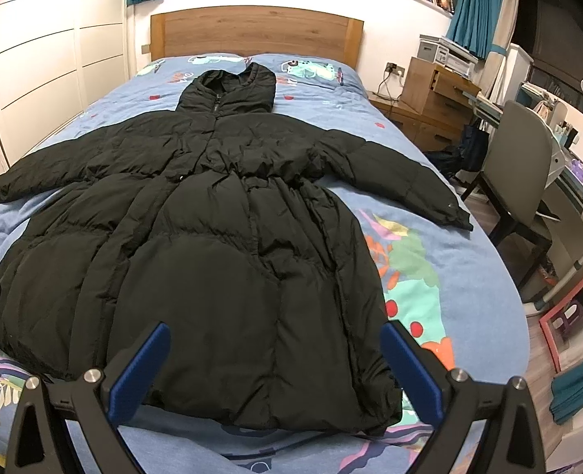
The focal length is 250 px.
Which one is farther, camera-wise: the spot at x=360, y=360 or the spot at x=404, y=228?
The spot at x=404, y=228

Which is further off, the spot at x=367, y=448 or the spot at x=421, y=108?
The spot at x=421, y=108

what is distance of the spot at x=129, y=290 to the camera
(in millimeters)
192 mm

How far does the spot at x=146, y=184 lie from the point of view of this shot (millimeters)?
323 mm

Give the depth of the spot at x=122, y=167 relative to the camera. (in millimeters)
361 mm

